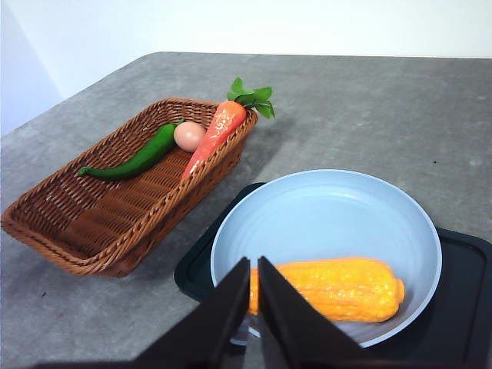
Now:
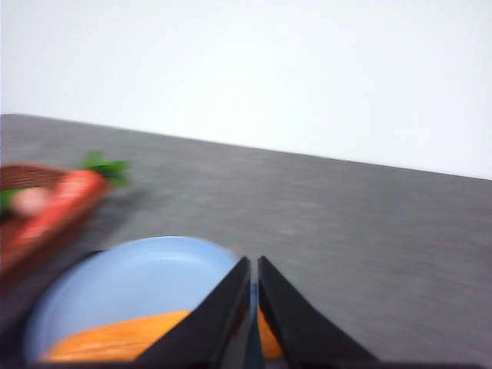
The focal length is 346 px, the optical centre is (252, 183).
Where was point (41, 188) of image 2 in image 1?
[194, 123]
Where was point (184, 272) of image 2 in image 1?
[346, 210]
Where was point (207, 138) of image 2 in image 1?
[353, 53]
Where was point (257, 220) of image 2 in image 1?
[429, 148]
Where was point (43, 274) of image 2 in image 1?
[206, 206]
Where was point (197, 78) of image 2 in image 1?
out of view
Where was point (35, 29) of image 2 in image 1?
out of view
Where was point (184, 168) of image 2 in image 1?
[329, 91]
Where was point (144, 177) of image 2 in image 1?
[287, 105]
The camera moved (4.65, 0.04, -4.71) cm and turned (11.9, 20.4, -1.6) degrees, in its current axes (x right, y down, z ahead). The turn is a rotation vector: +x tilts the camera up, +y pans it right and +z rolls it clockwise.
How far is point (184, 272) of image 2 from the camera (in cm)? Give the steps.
Match in image 1: (346, 210)
Lens distortion: small
With the camera's turn undone = (346, 210) rotated by (-11.9, -20.4, 1.6) degrees = (219, 284)
Shift in x = 219 - 184 = 35 px
Pixels from centre = 219 - 252 = -33 px
Depth = (focal length * move right - pixels from centre * move ahead) / shift = (346 * 4.65 - (-33) * (-4.71)) / 35 = (1608.9 - 155.43) / 35 = 1453.47 / 35 = 41.5 cm
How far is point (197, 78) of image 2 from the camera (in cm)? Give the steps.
Match in image 1: out of view, so can't triangulate
Depth: about 72.9 cm
